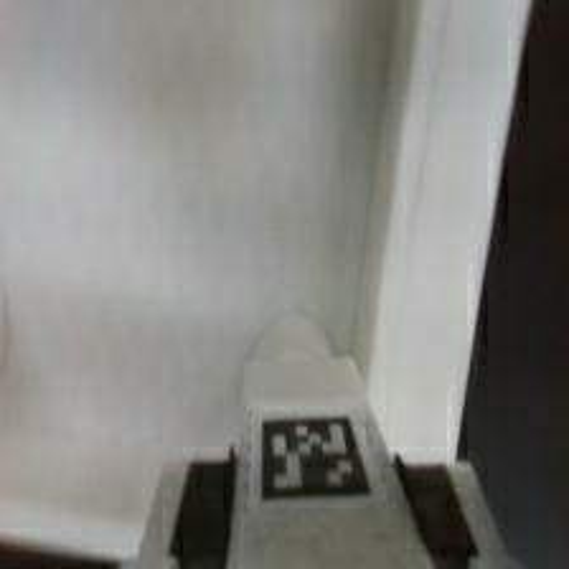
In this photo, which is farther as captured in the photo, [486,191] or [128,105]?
[128,105]

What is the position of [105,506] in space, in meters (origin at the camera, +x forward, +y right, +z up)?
(0.126, -0.057, -0.040)

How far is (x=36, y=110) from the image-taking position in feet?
0.440

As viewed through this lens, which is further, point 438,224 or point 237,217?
point 237,217

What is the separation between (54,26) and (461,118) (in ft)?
0.413

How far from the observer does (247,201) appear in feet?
0.450

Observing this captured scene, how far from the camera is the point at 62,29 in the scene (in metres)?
0.131

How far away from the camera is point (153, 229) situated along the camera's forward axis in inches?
5.46

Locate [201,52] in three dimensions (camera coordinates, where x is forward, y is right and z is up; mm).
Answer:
(131, -28, 42)

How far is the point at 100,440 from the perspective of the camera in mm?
148

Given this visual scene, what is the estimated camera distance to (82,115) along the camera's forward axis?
0.440ft

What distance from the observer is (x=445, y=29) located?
0.104 m

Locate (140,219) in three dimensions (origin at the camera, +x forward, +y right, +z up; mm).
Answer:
(138, -51, 12)

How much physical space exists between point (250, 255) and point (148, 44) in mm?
51

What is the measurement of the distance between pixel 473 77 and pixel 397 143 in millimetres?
21

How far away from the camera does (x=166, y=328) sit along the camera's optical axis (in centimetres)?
14.3

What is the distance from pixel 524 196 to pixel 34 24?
0.542ft

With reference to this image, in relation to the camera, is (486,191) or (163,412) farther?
(163,412)

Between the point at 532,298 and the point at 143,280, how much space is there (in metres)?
0.136

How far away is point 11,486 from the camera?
127 mm

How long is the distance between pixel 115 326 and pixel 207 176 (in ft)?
0.148
